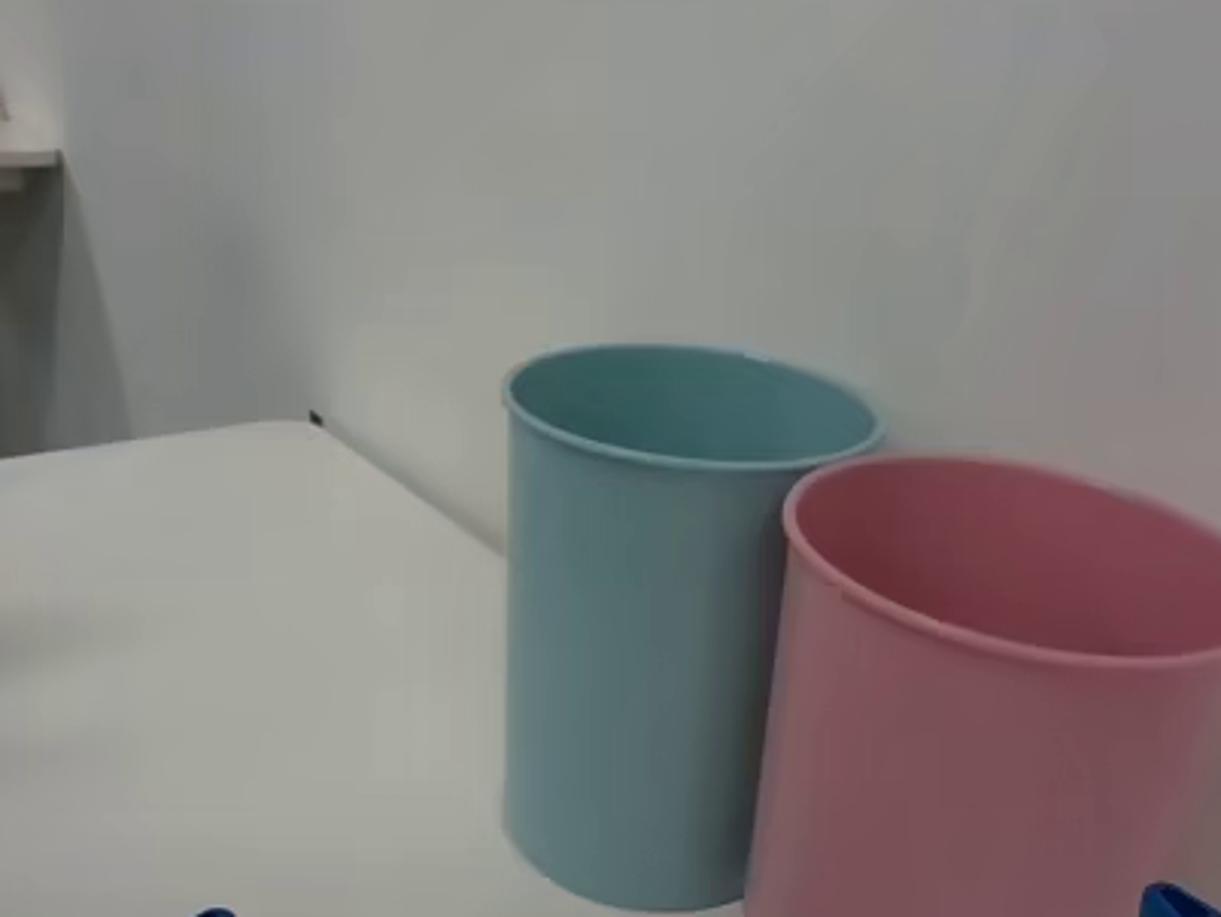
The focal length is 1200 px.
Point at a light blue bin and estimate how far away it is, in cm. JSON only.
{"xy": [651, 648], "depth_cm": 48.1}
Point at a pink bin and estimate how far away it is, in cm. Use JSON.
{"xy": [988, 830], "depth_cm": 36.8}
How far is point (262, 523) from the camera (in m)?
0.867
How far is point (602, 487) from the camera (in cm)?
45.5
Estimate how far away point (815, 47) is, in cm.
54.3
